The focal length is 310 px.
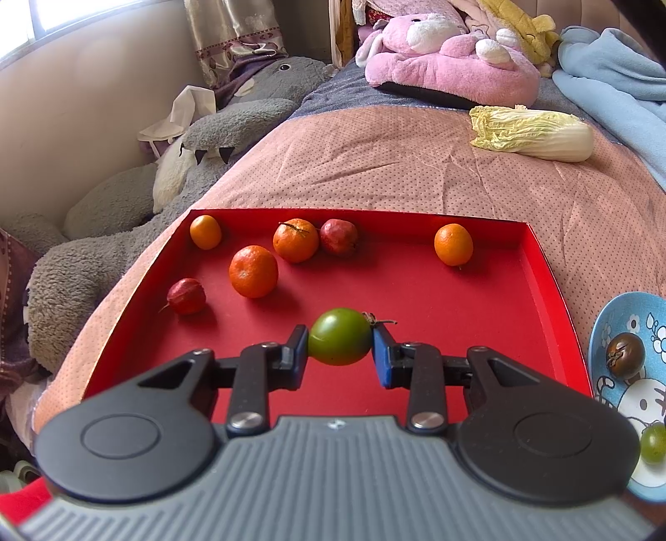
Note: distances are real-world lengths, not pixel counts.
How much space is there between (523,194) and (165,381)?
391 millimetres

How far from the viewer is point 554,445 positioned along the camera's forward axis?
4.4 centimetres

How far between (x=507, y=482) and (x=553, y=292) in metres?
0.21

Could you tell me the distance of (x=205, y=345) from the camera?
21.3 cm

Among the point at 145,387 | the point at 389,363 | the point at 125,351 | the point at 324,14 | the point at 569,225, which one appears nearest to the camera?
the point at 145,387

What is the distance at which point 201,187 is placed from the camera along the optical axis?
729 millimetres

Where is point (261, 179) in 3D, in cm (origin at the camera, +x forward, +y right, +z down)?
(36.8, -9.6, -9.5)

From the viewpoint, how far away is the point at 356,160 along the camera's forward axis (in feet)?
1.26

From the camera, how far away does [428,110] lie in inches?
19.35

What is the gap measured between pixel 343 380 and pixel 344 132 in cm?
35.8

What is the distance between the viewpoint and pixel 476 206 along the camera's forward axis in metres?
0.32

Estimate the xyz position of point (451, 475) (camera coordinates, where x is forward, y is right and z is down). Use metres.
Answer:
(0.044, 0.021, 0.041)

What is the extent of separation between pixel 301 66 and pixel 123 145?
79.0 cm

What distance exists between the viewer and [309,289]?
24.9 cm

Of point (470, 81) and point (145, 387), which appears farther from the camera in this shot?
point (470, 81)

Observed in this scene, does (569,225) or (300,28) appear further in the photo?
(300,28)

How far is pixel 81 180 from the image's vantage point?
776mm

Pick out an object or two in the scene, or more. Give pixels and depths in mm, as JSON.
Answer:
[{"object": "pale napa cabbage", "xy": [538, 133], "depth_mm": 359}, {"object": "shallow red cardboard tray", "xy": [545, 291], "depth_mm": 212}, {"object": "pink dotted bedspread", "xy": [375, 166], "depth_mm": 371}, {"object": "pink plush toy", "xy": [450, 70], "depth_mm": 456}]
